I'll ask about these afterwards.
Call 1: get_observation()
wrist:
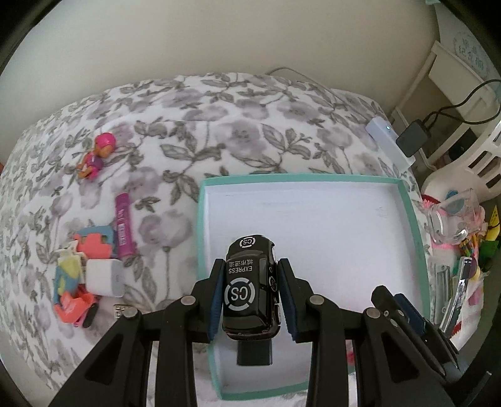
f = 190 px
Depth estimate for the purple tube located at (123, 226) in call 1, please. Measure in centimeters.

~19.5 centimetres.

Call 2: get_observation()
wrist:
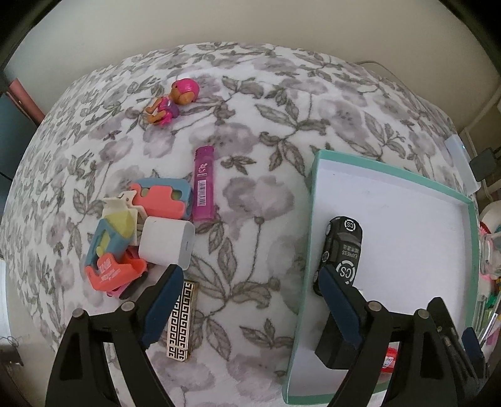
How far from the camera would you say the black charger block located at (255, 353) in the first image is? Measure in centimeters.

~13.1 centimetres.

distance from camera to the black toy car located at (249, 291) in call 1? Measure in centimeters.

~9.7 centimetres.

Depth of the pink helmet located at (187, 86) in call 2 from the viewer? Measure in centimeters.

~20.2 centimetres.

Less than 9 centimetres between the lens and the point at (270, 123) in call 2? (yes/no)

No.

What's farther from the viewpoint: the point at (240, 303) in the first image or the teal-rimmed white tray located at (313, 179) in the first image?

The teal-rimmed white tray located at (313, 179) in the first image.

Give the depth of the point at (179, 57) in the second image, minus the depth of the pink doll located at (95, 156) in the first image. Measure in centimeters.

7.2 centimetres.

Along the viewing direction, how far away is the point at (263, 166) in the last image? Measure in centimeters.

~19.6 centimetres.

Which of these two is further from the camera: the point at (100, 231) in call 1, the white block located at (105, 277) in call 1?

The point at (100, 231) in call 1.

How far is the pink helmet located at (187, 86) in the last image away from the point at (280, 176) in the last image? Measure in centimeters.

~17.1 centimetres.

